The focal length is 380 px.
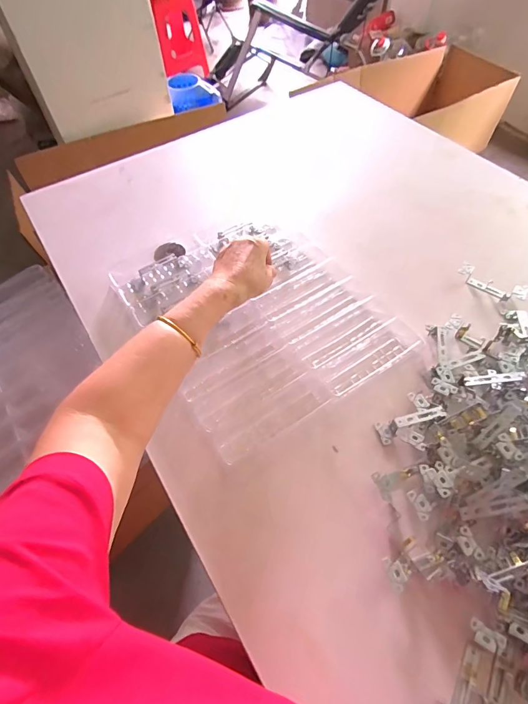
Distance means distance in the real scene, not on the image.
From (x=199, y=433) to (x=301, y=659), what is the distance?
0.882ft

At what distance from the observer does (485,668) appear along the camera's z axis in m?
0.374

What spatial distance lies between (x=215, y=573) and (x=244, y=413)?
0.637 ft

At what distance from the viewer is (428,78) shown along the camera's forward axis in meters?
2.262

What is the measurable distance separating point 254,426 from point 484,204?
2.167 ft

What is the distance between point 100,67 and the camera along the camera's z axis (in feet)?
5.429

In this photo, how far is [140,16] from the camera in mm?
1592

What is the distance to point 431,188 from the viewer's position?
793 mm

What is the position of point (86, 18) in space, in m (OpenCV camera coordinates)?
(-0.702, -1.319, 1.511)

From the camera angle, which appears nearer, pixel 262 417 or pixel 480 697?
pixel 480 697

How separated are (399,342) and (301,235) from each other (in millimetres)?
281

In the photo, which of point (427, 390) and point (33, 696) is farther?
point (427, 390)

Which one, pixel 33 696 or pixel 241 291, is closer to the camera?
pixel 33 696

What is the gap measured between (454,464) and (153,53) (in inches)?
80.99

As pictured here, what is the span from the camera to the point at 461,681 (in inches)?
14.55

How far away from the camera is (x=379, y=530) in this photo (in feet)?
1.460

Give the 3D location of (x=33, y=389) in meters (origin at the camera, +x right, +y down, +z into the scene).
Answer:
(-0.416, 0.067, 0.689)

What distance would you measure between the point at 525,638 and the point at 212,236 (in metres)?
0.708

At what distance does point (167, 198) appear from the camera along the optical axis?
2.679ft

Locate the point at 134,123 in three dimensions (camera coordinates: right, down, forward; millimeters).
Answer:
(-644, -1137, 1900)

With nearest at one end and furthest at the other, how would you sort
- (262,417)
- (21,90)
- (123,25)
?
(262,417)
(123,25)
(21,90)

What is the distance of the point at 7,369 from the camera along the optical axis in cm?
70.9

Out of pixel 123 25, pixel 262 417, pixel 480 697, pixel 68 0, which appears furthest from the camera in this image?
pixel 123 25
